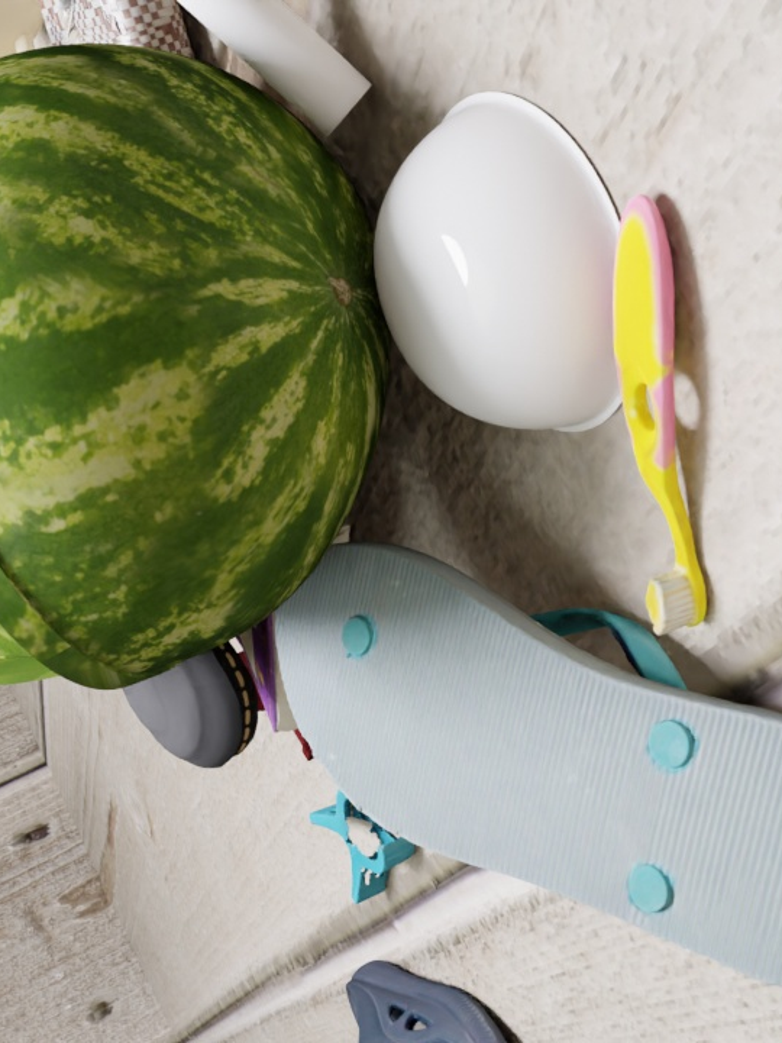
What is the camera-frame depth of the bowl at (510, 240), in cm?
41.4
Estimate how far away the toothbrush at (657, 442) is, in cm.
37.6
